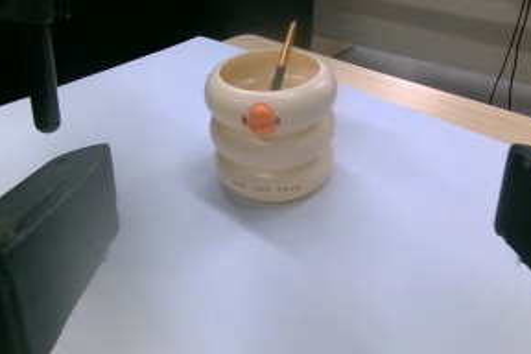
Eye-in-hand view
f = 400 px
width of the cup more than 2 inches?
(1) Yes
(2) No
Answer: 1
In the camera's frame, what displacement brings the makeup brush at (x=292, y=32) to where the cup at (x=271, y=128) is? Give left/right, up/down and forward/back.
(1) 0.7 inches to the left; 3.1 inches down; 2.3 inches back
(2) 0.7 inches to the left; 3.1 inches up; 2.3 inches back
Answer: 1
